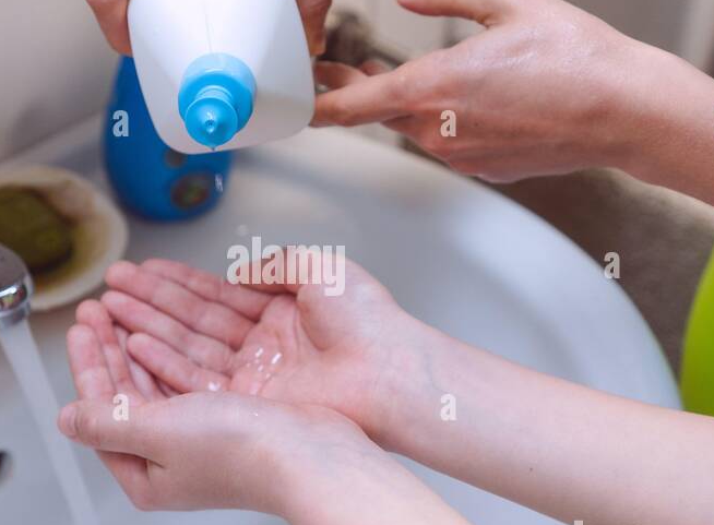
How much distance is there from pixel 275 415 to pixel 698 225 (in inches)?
17.8

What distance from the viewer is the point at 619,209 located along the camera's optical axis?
91cm

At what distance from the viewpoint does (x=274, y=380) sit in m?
0.63

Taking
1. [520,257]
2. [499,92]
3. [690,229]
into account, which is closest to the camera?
[499,92]

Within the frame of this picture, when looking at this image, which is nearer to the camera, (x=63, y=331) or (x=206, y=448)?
(x=206, y=448)

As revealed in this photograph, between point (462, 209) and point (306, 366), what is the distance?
20cm

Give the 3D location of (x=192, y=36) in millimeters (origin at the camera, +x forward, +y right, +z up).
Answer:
(524, -66, 91)

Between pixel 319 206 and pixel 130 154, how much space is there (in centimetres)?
13

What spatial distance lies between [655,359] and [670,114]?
0.14m

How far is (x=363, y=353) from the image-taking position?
23.8 inches

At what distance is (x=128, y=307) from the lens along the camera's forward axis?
63 centimetres

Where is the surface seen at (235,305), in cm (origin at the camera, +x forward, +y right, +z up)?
(66, -6, -2)

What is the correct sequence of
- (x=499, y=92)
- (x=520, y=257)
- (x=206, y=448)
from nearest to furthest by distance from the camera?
(x=206, y=448)
(x=499, y=92)
(x=520, y=257)

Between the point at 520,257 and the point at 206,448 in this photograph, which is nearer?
the point at 206,448

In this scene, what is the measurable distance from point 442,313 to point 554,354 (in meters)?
0.09

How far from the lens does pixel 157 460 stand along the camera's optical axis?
22.0 inches

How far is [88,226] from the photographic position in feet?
2.43

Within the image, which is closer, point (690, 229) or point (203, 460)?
point (203, 460)

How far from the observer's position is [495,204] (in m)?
0.78

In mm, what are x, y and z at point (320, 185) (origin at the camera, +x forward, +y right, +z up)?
(818, -23, 49)

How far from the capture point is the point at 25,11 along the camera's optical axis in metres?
0.73

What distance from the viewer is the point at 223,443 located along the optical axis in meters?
0.53

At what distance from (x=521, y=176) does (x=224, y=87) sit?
22cm
